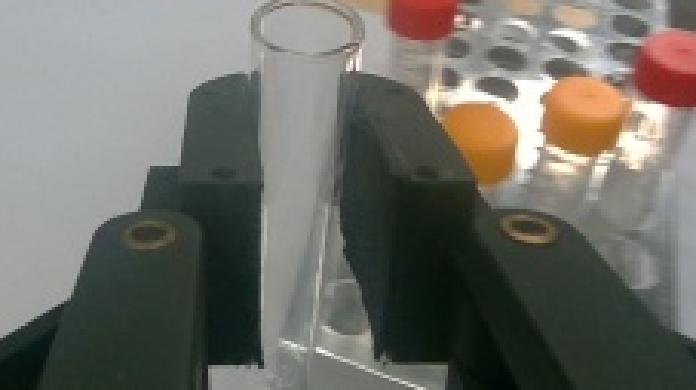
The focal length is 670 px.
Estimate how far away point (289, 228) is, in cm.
9.6
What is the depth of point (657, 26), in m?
0.296
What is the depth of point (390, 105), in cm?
9.4
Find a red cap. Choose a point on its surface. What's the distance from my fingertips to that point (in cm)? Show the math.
Where the fingertips would meet: pixel (303, 177), depth ≈ 11.2 cm
Red cap: pixel (421, 7), depth ≈ 19.1 cm
Ahead = object depth - fingertip depth = 19.1 - 11.2 = 7.9 cm
Right of the fingertips ≈ 4.0 cm
Down from the fingertips ≈ -4.4 cm
Total distance = √(ahead² + right² + down²) = √(7.9² + 4.0² + (-4.4)²) = 9.9 cm
